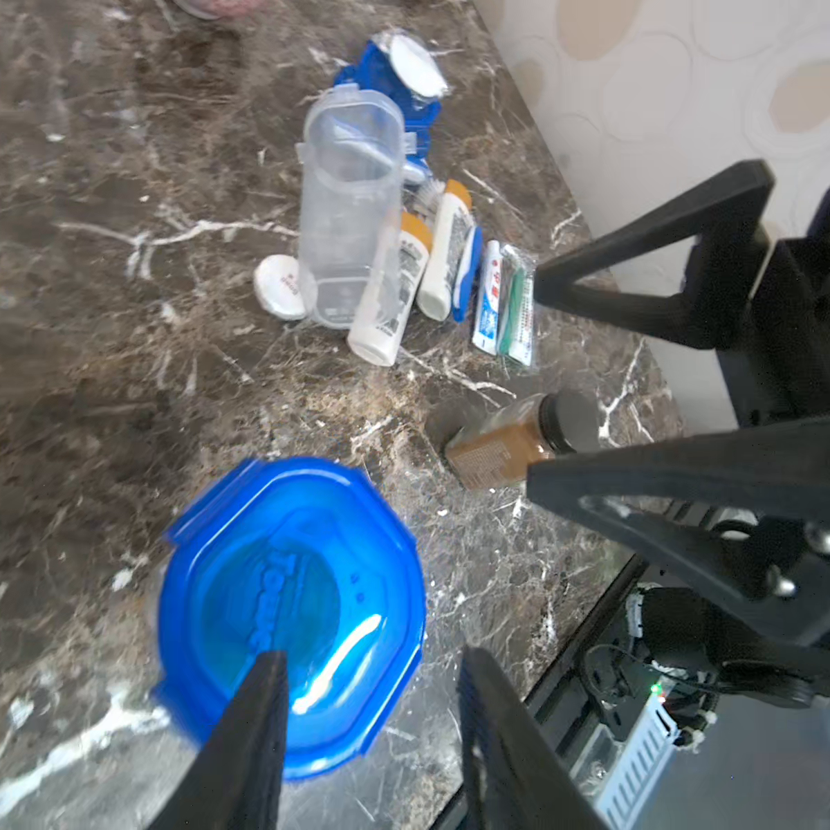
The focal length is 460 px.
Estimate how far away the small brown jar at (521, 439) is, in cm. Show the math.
True size: about 11.0 cm
Edge pixels: (452, 468), (596, 409)
Size in pixels = sqrt((596 - 452)^2 + (468 - 409)^2) = 156 px
Depth = focal length * true size / size in pixels = 460 * 11.0 / 156 = 32.4 cm
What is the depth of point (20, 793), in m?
0.204
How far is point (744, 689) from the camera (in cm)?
33.2
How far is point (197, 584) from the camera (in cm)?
12.9
